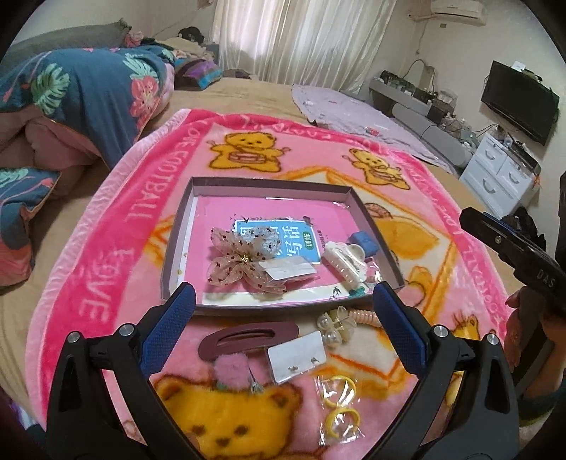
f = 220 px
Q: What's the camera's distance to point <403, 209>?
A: It's about 46.6 cm away.
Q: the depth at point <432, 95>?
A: 166.3 cm from the camera.
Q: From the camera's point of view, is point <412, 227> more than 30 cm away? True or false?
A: true
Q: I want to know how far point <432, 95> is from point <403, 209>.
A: Roughly 230.6 cm.
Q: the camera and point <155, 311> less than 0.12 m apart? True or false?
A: true
